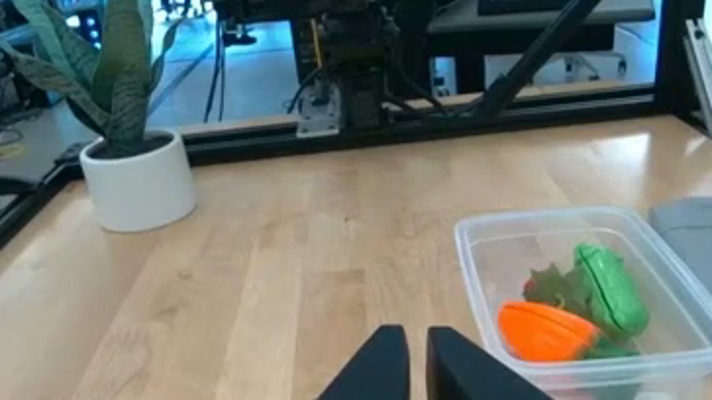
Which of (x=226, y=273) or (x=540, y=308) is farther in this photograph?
(x=226, y=273)

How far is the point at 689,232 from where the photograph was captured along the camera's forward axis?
0.45 m

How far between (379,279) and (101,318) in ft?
0.70

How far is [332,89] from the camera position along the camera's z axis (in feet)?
2.80

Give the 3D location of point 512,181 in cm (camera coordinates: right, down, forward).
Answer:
(15.3, -1.8, 62.0)

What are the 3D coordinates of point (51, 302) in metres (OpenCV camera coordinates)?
(-0.245, 0.083, 0.507)

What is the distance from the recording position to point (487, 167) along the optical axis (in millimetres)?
659

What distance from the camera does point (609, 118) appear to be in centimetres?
75.2

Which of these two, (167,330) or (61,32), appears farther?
(61,32)

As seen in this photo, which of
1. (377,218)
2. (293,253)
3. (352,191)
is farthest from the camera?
(352,191)

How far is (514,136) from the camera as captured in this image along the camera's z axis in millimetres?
736

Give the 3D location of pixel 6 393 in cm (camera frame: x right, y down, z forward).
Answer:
(-22.8, 12.6, 40.5)

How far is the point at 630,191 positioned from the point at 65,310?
491 millimetres

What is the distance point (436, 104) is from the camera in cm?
79.2

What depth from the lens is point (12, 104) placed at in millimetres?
4927

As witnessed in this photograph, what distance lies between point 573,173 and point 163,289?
39.8 cm

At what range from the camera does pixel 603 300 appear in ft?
1.22

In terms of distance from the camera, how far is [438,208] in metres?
0.58

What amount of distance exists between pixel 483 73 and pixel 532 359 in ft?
2.78

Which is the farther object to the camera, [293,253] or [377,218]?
[377,218]

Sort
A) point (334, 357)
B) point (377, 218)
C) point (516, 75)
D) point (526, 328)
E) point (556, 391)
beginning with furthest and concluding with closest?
point (516, 75) → point (377, 218) → point (334, 357) → point (526, 328) → point (556, 391)

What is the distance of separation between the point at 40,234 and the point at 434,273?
0.40 meters

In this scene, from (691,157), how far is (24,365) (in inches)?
24.14
